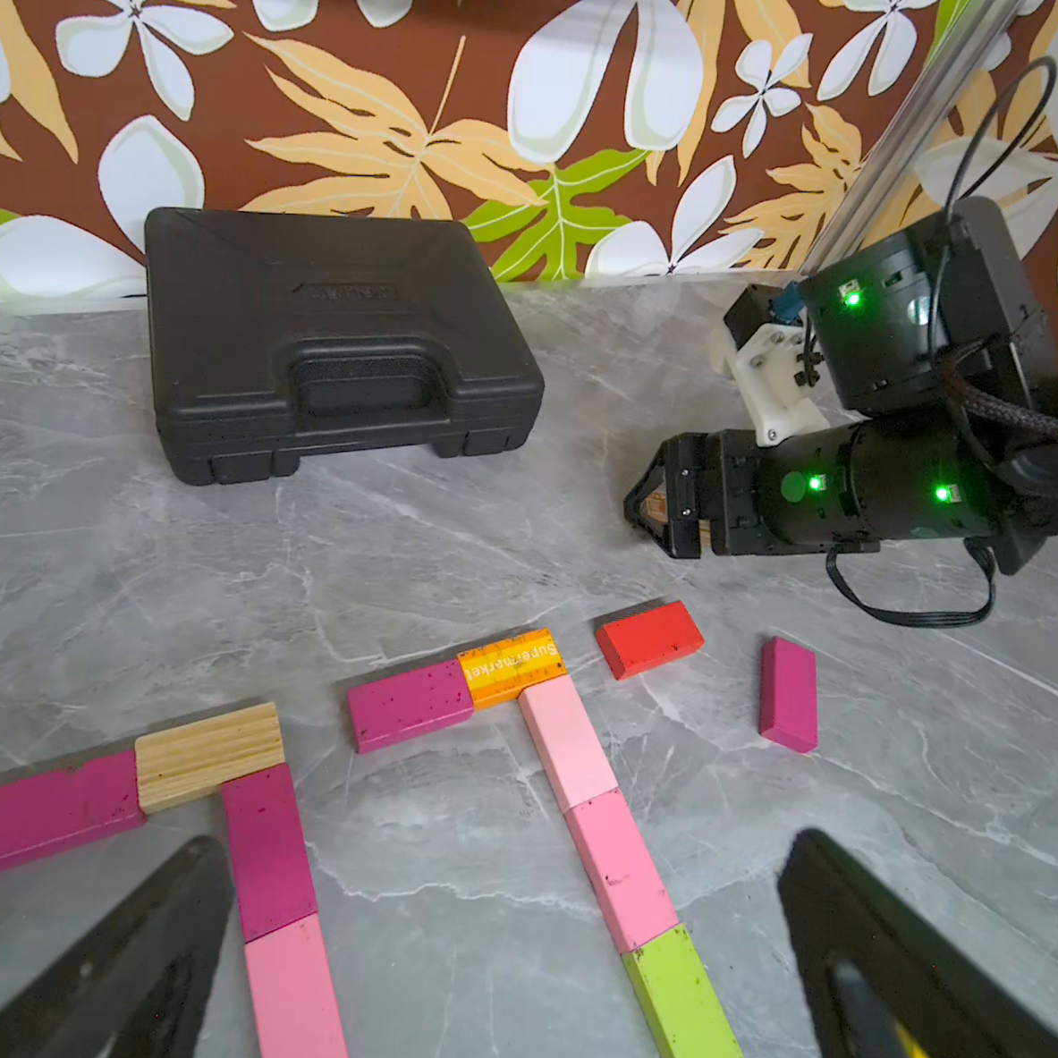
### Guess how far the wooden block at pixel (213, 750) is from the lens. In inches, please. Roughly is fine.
11in from the camera.

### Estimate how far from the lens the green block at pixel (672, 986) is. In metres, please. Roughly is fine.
0.26m, roughly.

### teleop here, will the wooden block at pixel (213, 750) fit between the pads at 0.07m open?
Yes.

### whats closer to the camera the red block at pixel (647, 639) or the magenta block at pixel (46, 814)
The nearer one is the magenta block.

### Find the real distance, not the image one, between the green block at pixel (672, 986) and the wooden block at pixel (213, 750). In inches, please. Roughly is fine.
Roughly 9in.

